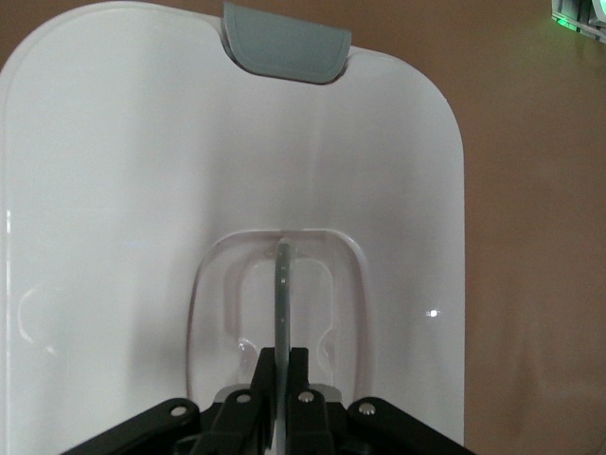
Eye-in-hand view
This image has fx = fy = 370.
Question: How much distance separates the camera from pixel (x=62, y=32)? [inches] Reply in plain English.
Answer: Seen from the camera, pixel (x=62, y=32) lies at a depth of 6.2 inches.

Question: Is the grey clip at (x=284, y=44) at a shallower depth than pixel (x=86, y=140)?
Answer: no

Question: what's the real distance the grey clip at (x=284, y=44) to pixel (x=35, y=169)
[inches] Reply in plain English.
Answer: Straight-line distance, the grey clip at (x=284, y=44) to pixel (x=35, y=169): 5.2 inches.

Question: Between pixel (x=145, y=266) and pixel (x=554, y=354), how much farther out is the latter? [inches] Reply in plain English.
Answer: From the camera, pixel (x=554, y=354) is more distant than pixel (x=145, y=266) by 13.6 inches.

